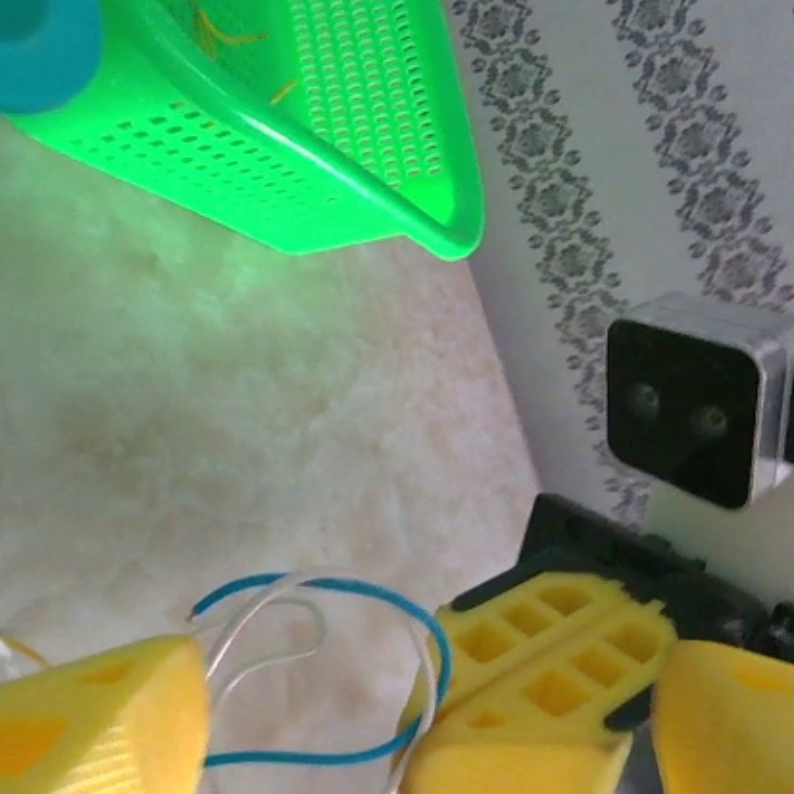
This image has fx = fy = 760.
Reaching the green basket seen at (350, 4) means the fingers travel forty-eight millimetres to the left, eighty-seven millimetres up and four hundred thirty millimetres forward.
